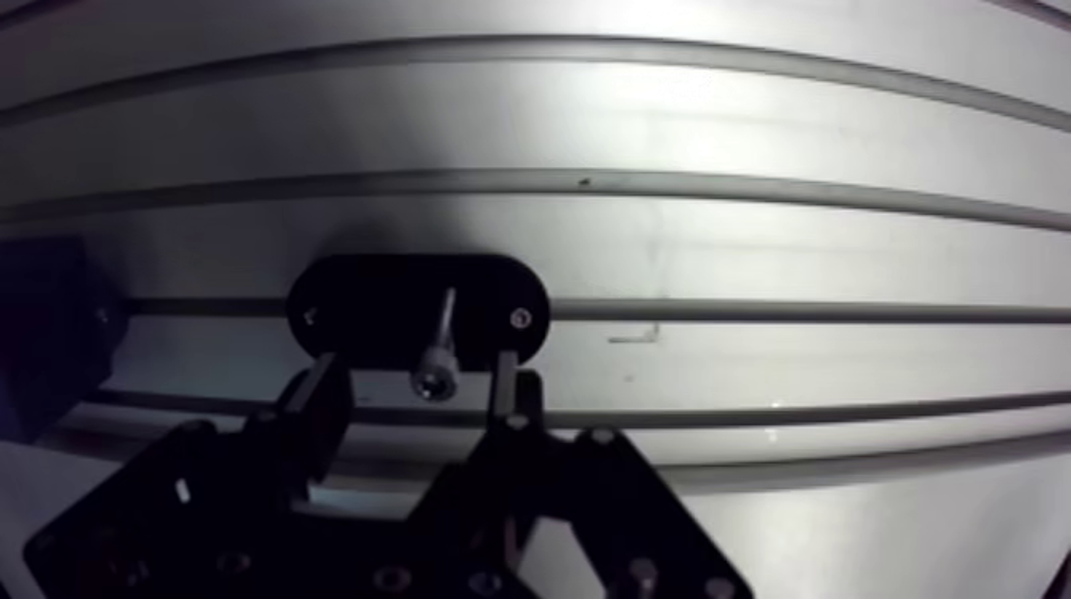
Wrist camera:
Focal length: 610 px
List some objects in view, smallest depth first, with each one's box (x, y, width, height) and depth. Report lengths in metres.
silver metal bolt: [217, 551, 35, 24], 0.079 m
silver metal bolt: [411, 288, 48, 113], 0.192 m
black oval plate: [285, 255, 265, 116], 0.228 m
silver metal bolt: [510, 307, 22, 23], 0.228 m

